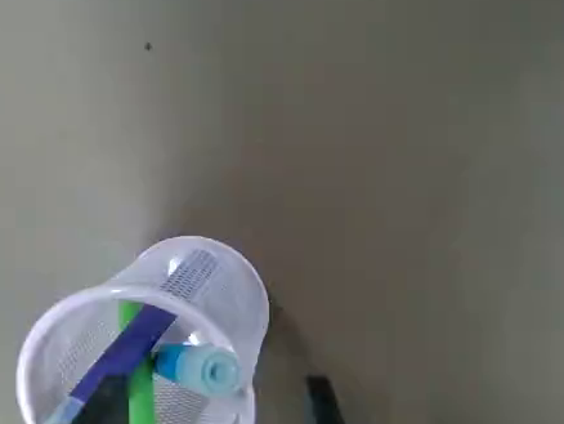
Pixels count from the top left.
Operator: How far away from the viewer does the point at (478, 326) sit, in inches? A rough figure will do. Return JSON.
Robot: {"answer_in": 10}
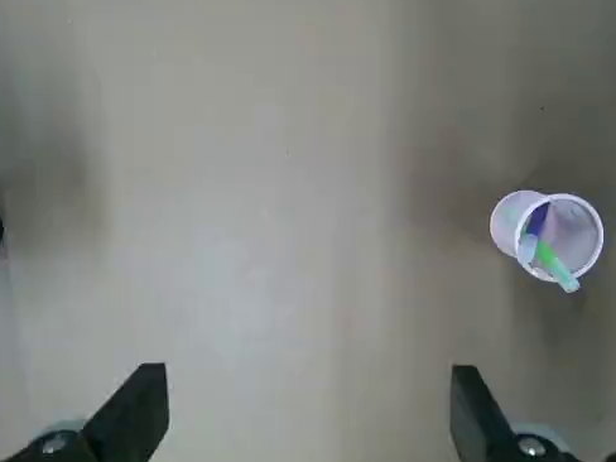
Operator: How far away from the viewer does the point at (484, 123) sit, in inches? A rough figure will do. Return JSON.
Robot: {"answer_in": 22}
